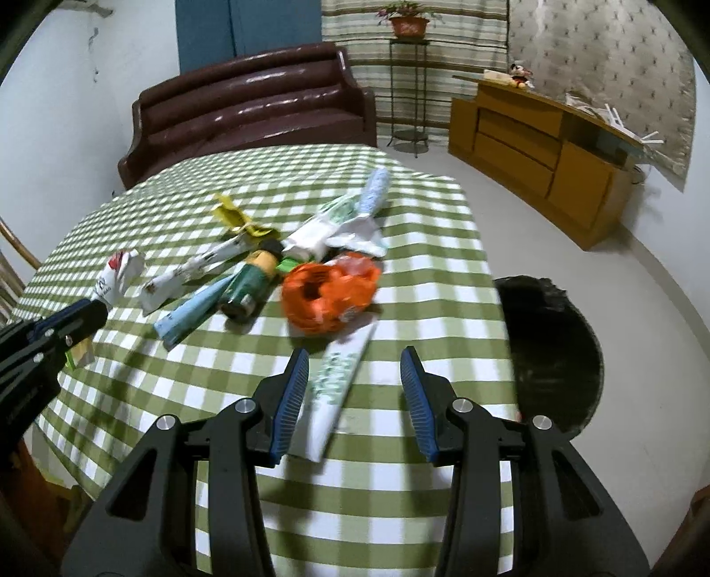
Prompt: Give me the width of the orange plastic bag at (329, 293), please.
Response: About 3.8 centimeters

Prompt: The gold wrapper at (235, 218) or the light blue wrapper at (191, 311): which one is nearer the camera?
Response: The light blue wrapper

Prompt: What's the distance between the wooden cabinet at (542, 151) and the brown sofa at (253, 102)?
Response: About 202.9 centimeters

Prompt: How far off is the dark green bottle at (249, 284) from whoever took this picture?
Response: About 16.6 centimeters

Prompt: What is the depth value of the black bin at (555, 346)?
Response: About 30.0 centimeters

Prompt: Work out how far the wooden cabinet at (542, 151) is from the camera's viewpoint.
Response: About 110.1 centimeters

